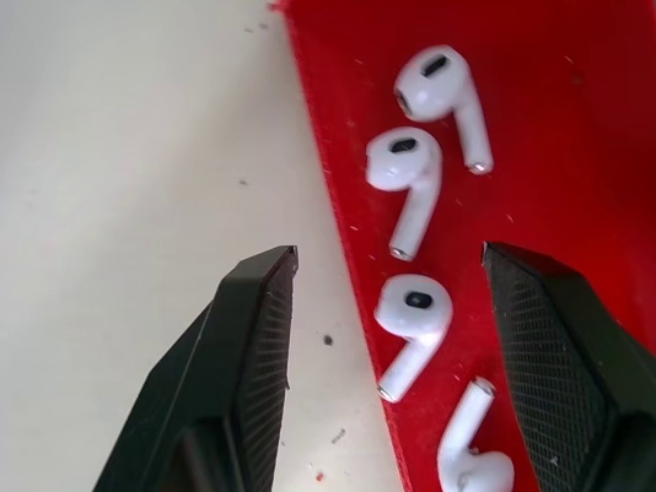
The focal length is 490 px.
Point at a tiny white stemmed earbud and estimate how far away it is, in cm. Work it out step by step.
Position in the image: (415, 306)
Opposite edges: (413, 275), (413, 382)
Size in pixels = 382 - 275 = 107 px
True size: about 2.8 cm
Depth = focal length * true size / size in pixels = 490 * 2.8 / 107 = 12.8 cm
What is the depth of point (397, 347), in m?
0.14
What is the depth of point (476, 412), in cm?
12.9
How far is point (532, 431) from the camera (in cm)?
7.8
